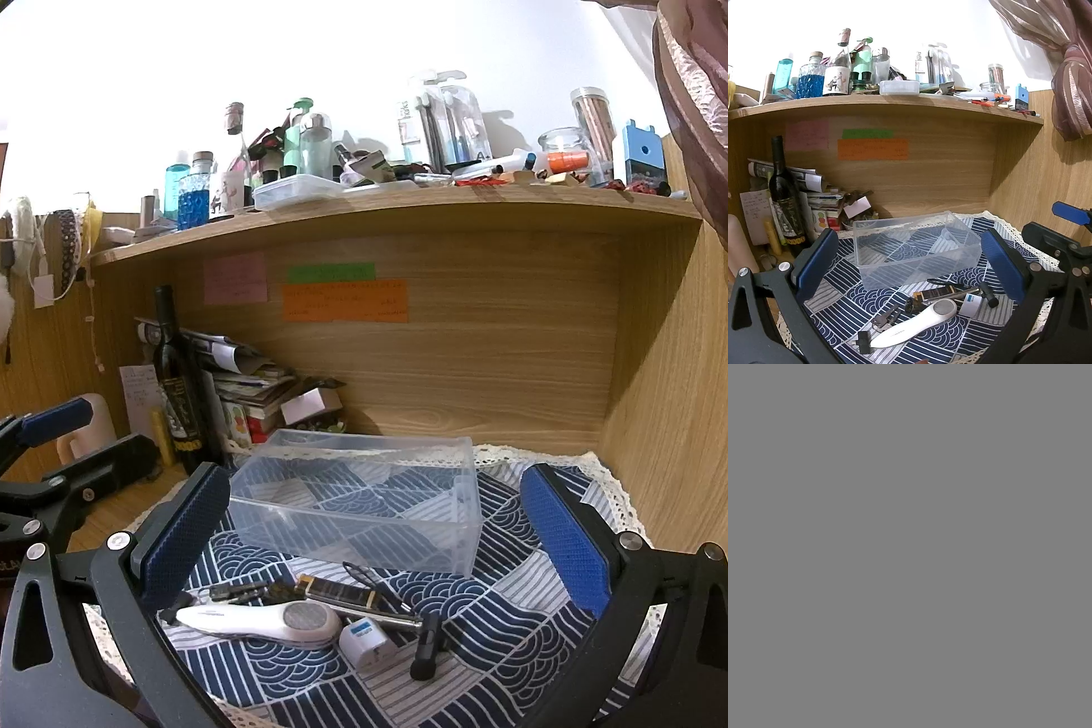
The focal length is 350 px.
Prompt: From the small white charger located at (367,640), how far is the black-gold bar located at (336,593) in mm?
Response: Around 78 millimetres, point to point.

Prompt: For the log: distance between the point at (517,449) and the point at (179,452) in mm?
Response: About 497 millimetres, straight-line.

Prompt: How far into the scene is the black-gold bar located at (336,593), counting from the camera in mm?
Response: 262 millimetres.

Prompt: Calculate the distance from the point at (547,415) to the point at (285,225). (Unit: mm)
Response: I get 430 millimetres.

